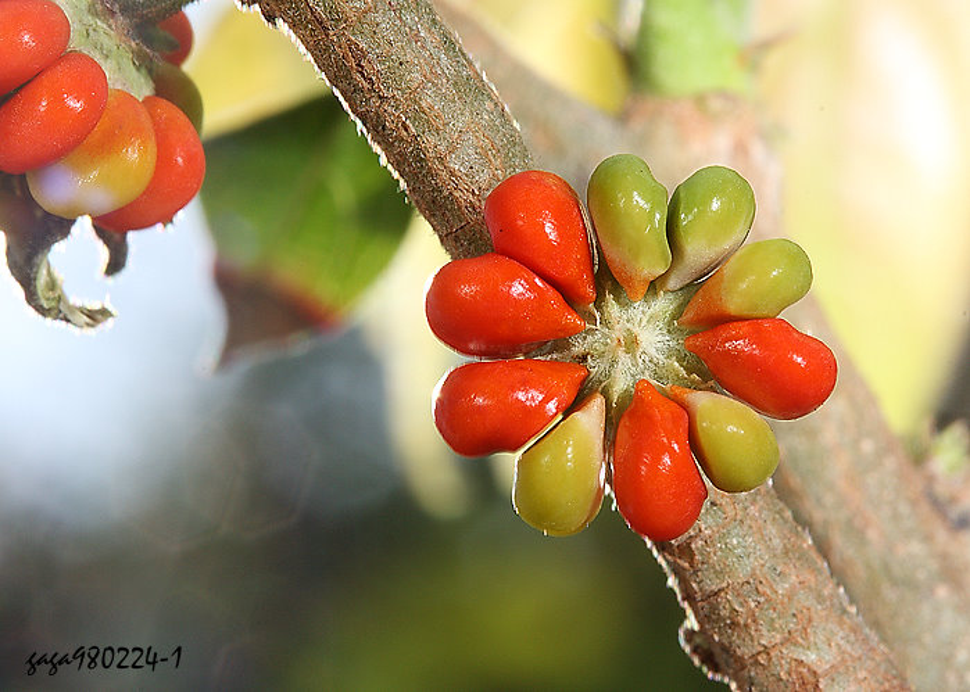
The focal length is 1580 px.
Does the fruit cluster seen at (625, 346) stretch wider than 1 cm? Answer in JSON.
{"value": true}
How long is the red fruit seen at (496, 307) in reality in cm? Answer in JSON.
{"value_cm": 1.5}
Hey, how wide's the red fruit seen at (496, 307) in cm? Answer in JSON.
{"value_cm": 0.9}
From where this photo was taken, how far away is the red fruit seen at (496, 307) in cm? Answer in JSON.
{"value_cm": 14.6}
